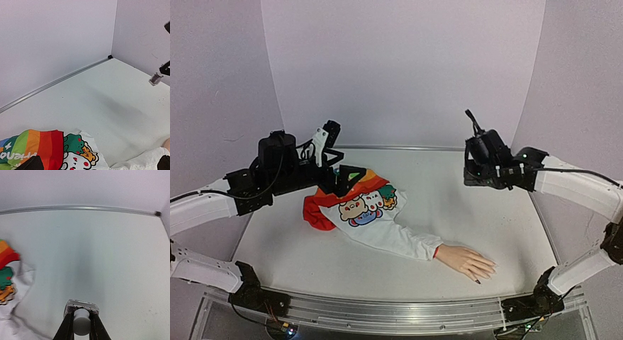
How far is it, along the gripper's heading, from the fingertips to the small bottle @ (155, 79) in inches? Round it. 11 inches
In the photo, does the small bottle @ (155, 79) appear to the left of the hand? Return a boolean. false
